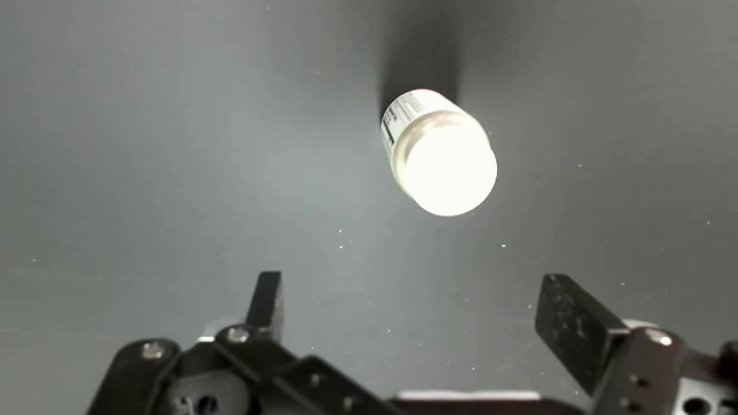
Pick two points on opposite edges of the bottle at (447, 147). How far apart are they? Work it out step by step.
Actual span: about 4.9 cm
Opposite edges: (391, 168), (486, 134)
Span in the image = sqrt((486 - 391)^2 + (168 - 134)^2) = 101 px
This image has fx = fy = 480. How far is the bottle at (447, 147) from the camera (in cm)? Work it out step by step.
Depth = focal length * actual span / span in the image = 480 * 4.9 / 101 = 23.3 cm
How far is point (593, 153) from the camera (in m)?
0.328
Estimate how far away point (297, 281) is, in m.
0.373
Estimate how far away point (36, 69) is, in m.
0.310
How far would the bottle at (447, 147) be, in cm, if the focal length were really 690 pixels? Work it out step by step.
Depth = focal length * actual span / span in the image = 690 * 4.9 / 101 = 33.5 cm
